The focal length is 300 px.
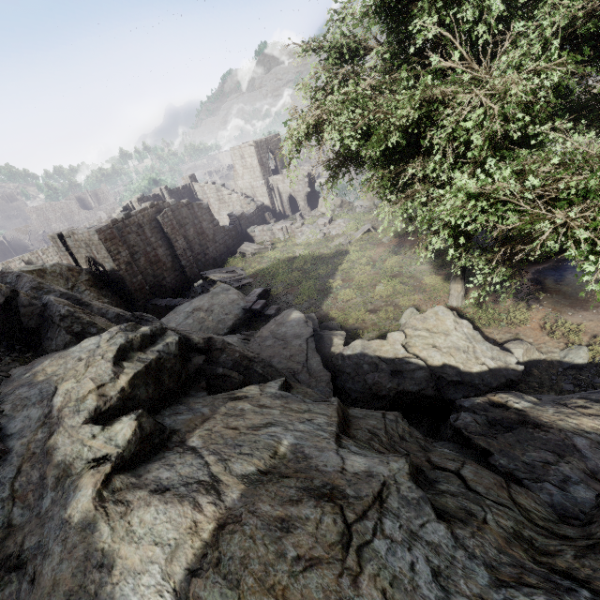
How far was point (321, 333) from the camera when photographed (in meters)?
12.8

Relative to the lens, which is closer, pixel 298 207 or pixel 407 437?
pixel 407 437

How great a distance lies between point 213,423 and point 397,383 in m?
5.94

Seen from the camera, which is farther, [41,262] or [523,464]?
[41,262]

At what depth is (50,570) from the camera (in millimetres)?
2715

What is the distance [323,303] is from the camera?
17.2 m

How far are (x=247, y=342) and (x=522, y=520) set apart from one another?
37.5 feet

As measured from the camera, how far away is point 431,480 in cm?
337

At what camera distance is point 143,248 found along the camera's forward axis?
22781 millimetres

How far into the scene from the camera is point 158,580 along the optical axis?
236 cm

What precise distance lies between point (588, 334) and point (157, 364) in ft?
42.6

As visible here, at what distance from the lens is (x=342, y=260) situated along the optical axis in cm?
2123

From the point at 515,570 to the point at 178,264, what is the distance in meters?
26.7

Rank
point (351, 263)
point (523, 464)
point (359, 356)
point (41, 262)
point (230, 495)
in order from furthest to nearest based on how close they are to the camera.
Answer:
point (41, 262), point (351, 263), point (359, 356), point (523, 464), point (230, 495)

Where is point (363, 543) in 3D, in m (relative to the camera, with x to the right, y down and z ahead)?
(0.50, 1.91, 2.36)

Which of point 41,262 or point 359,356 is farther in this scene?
point 41,262

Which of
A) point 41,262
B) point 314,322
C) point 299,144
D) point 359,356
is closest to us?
point 299,144

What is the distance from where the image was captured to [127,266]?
21375mm

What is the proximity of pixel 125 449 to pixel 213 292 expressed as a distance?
15807 millimetres

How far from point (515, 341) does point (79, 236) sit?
84.4ft

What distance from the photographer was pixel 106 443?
12.6 feet

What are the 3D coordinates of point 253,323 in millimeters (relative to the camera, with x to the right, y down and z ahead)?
(-2734, 1408, 17672)

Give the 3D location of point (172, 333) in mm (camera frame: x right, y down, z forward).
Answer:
(-3085, 808, 7285)
